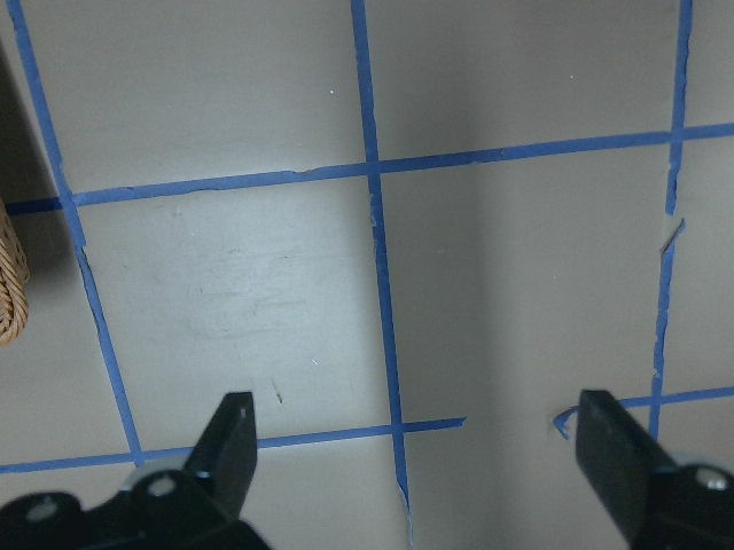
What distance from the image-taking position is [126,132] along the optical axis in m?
0.396

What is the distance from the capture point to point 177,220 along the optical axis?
1.372 feet

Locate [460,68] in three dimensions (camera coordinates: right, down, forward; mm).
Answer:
(62, -150, 393)

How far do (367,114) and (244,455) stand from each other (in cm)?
31.4

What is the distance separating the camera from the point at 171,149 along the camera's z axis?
402 millimetres

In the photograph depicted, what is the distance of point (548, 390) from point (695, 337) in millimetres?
135

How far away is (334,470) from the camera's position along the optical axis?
1.627 feet

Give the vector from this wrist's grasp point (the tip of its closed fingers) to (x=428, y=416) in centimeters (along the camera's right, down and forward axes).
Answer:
(3.5, 9.0, 32.4)

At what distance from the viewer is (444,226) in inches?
16.90

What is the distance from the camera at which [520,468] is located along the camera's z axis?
0.504 m

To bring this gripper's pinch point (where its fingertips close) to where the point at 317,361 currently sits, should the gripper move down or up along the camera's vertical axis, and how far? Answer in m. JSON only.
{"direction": "down", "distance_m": 0.037}

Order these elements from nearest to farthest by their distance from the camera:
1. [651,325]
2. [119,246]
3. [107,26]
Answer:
[107,26] → [119,246] → [651,325]

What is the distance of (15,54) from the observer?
0.376 m

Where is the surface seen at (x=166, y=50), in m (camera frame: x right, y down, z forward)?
(-0.149, -0.158, 0.380)

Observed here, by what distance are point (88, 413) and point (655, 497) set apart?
1.576 ft

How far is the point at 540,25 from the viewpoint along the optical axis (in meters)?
0.386

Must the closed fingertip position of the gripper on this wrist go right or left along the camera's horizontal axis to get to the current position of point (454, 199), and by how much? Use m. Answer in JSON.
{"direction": "right", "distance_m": 0.050}

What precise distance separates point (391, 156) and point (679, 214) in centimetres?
23.8

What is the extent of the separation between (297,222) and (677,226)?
0.307 m

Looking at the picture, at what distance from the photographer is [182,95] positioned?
390 millimetres

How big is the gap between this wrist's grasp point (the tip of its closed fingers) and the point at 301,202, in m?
0.284

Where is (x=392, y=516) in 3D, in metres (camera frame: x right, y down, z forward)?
(0.016, 0.234, 0.515)

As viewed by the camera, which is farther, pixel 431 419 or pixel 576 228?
pixel 431 419

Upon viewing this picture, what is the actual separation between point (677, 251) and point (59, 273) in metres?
0.502

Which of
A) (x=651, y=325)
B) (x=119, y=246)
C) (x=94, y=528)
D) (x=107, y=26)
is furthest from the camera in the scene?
(x=651, y=325)

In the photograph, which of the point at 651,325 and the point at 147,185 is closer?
the point at 147,185

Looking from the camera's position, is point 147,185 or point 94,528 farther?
point 147,185
